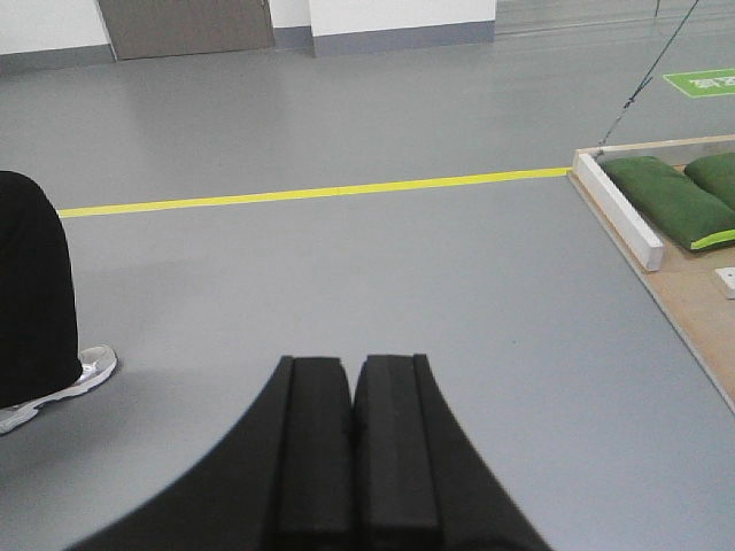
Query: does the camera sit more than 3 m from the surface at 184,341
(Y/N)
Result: N
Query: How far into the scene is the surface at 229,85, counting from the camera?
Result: 2.84 m
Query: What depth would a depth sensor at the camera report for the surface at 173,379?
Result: 1.30 m
